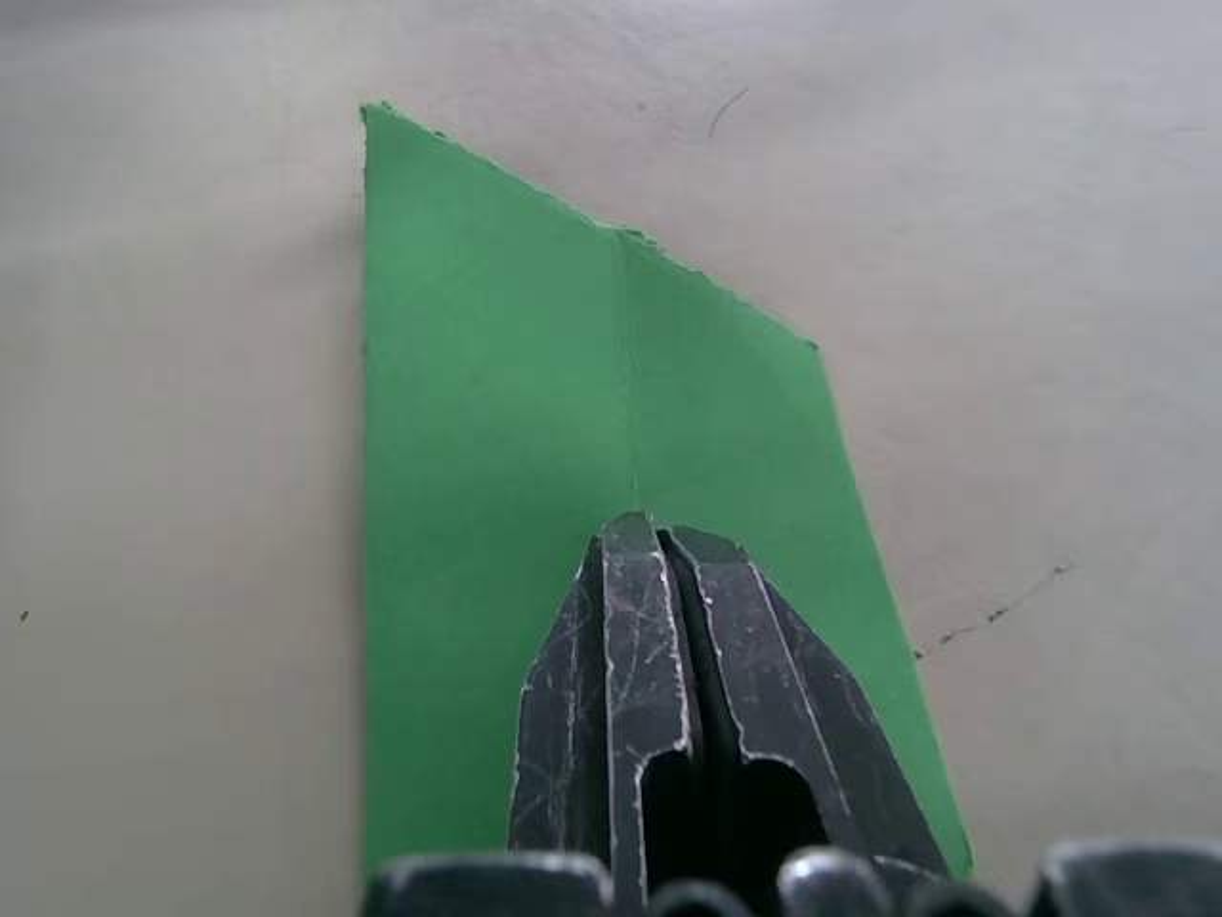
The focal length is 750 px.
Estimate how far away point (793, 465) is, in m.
0.113
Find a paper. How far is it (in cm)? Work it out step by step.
Position in the image: (566, 381)
Opposite edges: (365, 491), (853, 489)
Apparent span = √((853 - 365)² + (491 - 489)²) = 488 px
Actual span ≈ 7.3 cm
Distance = focal length × actual span / apparent span = 750 × 7.3 / 488 = 11.2 cm
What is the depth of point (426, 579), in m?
0.104
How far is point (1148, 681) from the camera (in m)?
0.095
